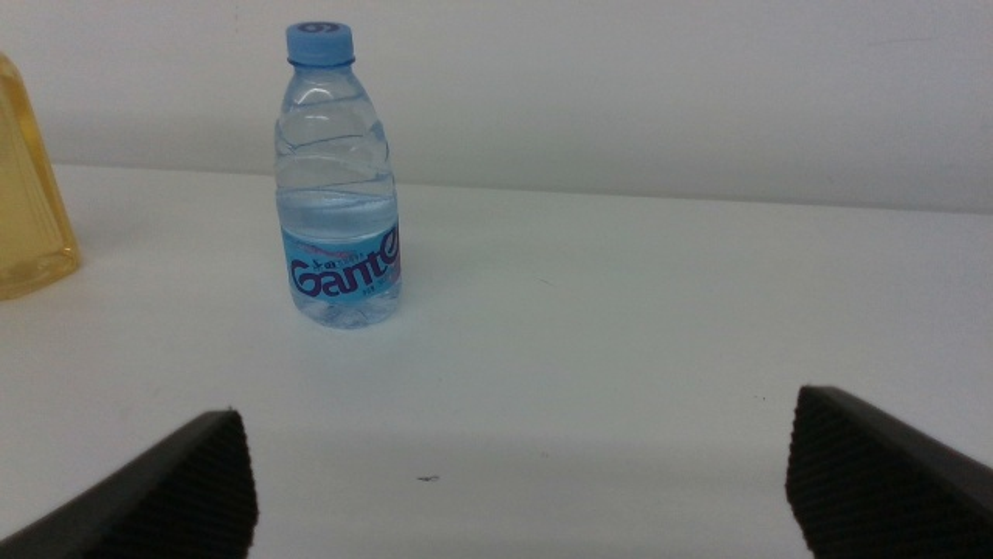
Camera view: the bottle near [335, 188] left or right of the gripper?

left

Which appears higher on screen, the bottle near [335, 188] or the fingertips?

the bottle near [335, 188]

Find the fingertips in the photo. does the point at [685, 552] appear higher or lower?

lower

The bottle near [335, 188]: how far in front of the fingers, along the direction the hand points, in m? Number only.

0.259

